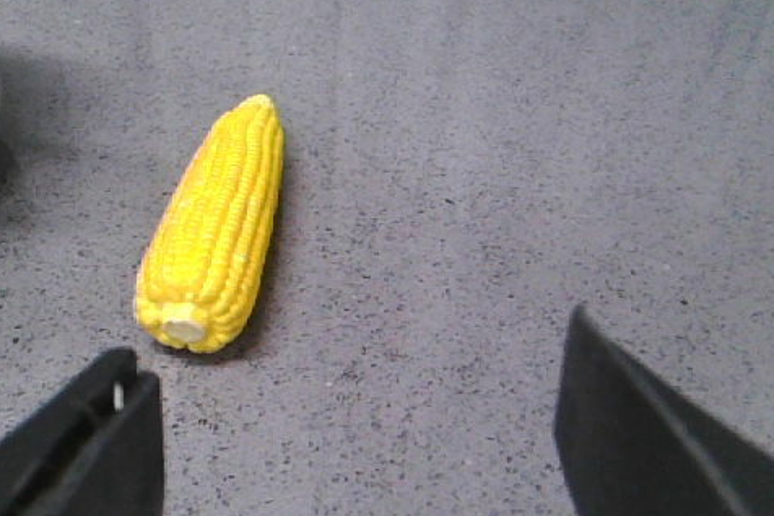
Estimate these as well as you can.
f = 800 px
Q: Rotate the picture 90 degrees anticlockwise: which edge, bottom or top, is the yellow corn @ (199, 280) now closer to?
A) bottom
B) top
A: A
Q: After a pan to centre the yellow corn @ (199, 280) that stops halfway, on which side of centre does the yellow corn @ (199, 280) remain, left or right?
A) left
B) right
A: A
